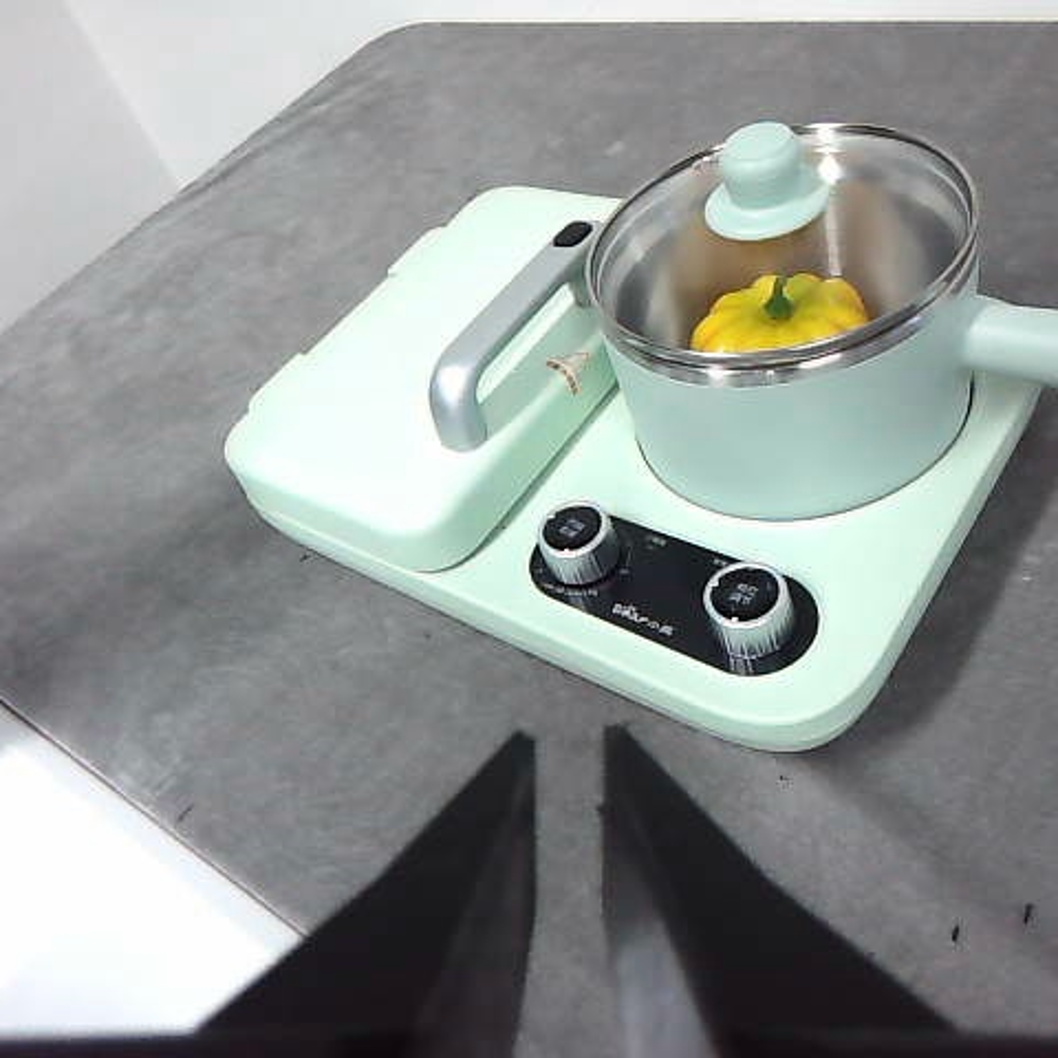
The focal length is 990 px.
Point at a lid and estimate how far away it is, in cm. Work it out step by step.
Location: (862, 203)
Opposite edges: (591, 254), (975, 254)
Span in pixels = 975 - 591 = 384 px
Actual span: about 15.6 cm
Distance = focal length * actual span / span in pixels = 990 * 15.6 / 384 = 40.2 cm
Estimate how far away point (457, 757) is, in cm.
46.2
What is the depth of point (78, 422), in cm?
74.5
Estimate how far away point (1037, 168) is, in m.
0.629
